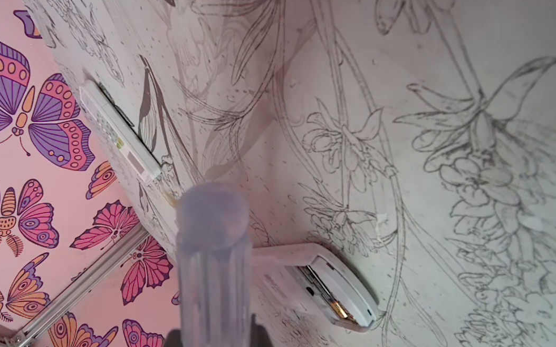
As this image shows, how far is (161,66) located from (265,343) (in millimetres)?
201

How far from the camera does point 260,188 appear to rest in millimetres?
249

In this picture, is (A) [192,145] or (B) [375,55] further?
(A) [192,145]

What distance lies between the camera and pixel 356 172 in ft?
0.552

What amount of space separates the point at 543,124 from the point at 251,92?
116 millimetres

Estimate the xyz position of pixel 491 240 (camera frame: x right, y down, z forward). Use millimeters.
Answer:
(73, 21, 144)

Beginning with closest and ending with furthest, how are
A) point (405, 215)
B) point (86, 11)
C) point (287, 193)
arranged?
1. point (405, 215)
2. point (287, 193)
3. point (86, 11)

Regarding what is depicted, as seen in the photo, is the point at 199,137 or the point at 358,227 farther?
the point at 199,137

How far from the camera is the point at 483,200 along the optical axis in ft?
0.441

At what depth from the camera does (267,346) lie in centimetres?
8.1

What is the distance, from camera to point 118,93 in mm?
337

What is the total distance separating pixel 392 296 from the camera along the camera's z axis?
0.722 feet

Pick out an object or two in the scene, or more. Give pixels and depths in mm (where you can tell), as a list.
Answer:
- opened remote (326,283): 227 mm
- screwdriver (214,265)

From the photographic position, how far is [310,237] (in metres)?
0.243

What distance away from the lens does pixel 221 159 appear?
264 millimetres

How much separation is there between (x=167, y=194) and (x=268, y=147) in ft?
0.972

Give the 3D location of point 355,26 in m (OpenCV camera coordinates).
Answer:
(0.024, -0.046, 0.120)
